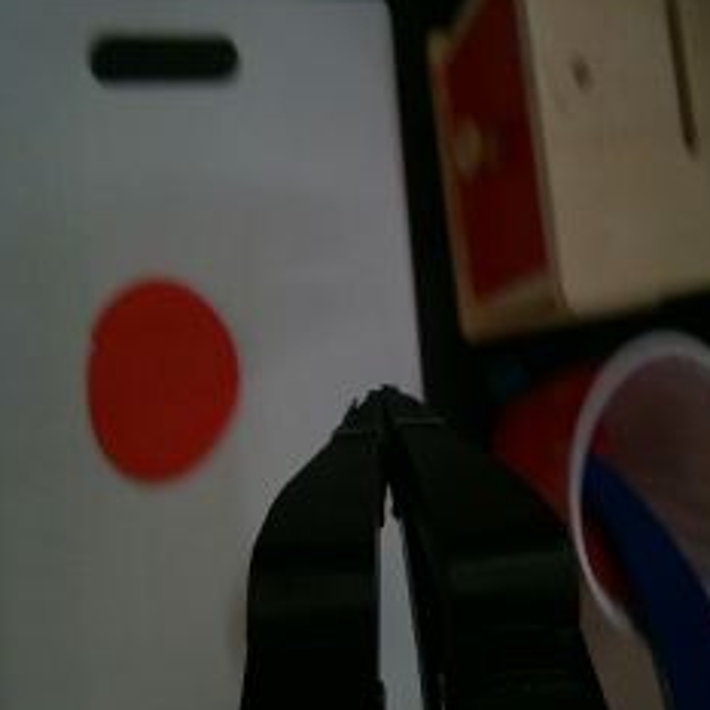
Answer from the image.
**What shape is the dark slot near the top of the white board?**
It is a long, narrow slot with rounded ends.

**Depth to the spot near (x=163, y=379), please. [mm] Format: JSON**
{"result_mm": 261}

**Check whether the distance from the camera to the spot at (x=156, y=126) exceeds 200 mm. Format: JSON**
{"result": true}

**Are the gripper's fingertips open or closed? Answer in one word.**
Closed

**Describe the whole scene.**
A white board with a flat, red, roundish piece on it fills the left side of a dim view. To the right are a light wooden box with a red front and a red cup with a white rim holding something blue. A black gripper reaches in from the bottom.

